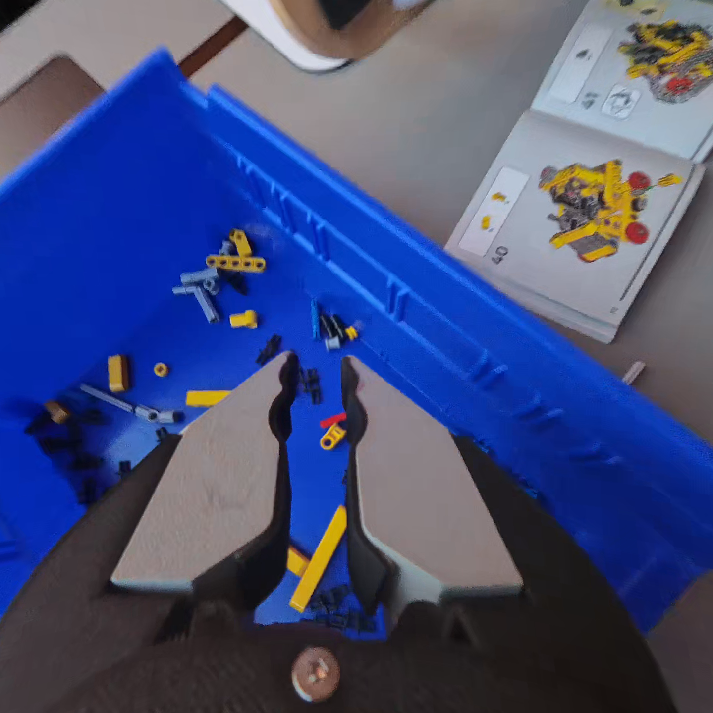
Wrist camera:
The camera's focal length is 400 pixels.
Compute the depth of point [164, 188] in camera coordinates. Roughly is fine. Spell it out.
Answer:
twenty-one centimetres
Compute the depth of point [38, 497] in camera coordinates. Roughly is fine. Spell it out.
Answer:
nineteen centimetres
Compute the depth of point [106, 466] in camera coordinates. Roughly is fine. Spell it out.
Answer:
twenty-two centimetres
